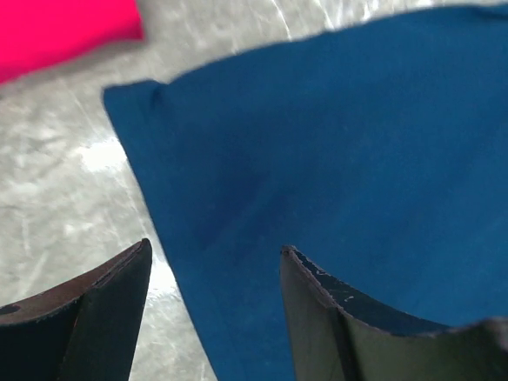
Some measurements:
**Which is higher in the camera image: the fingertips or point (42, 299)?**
the fingertips

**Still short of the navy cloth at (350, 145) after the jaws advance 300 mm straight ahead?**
no

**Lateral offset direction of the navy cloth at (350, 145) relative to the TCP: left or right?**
right

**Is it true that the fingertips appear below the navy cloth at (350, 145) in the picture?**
yes

